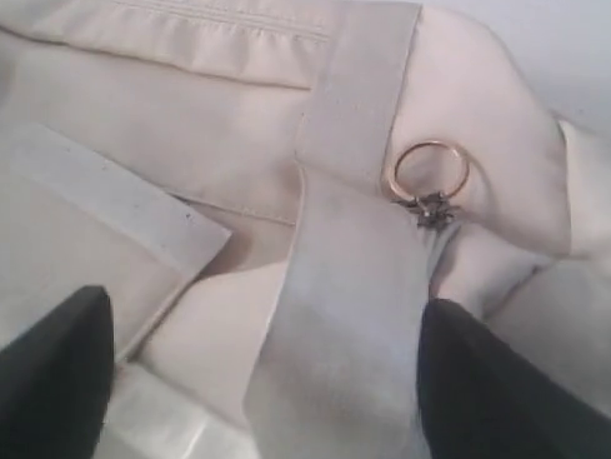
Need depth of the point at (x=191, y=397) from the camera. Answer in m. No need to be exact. 0.18 m
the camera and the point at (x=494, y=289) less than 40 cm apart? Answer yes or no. Yes
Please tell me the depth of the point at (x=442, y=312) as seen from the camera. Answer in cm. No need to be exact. 11 cm
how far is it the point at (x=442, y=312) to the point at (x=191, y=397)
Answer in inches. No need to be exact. 4 in
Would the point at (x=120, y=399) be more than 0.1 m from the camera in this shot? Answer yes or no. Yes
